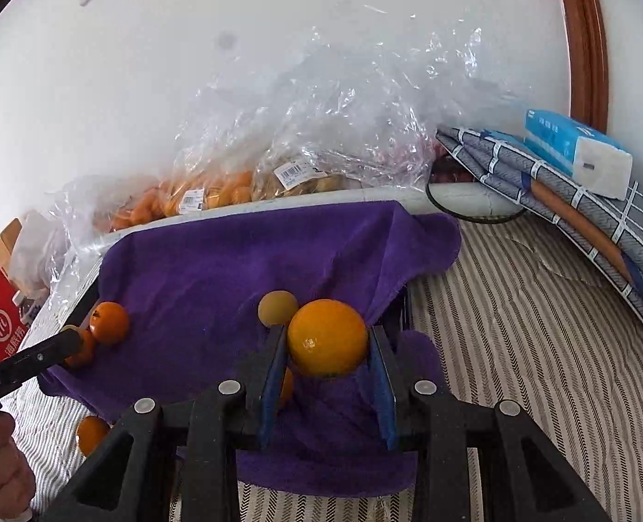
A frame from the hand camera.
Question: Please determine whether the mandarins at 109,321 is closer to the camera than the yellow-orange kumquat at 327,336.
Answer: no

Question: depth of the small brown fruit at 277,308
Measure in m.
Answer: approximately 0.185 metres

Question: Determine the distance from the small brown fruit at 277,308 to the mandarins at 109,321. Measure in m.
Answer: approximately 0.163 metres

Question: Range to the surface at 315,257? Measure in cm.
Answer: approximately 23.5 centimetres

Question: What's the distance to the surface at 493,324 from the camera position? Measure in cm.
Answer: approximately 16.4 centimetres

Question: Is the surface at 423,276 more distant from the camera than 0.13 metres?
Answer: yes

